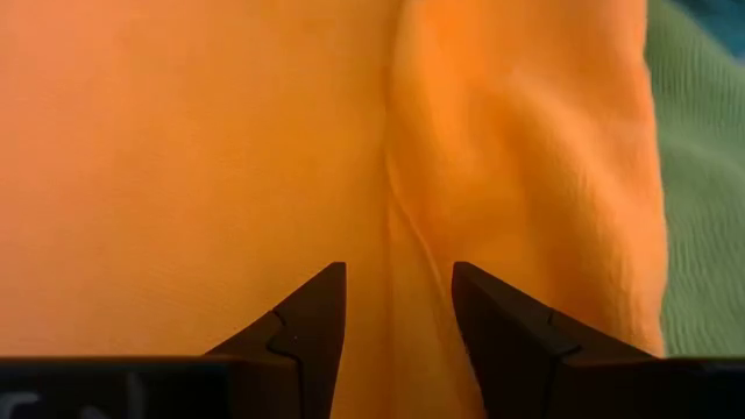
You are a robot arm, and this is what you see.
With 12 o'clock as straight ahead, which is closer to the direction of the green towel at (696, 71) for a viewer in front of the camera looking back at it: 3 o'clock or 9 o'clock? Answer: 9 o'clock
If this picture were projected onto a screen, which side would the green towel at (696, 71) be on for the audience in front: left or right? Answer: right
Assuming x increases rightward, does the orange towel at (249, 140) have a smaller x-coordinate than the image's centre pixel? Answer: yes
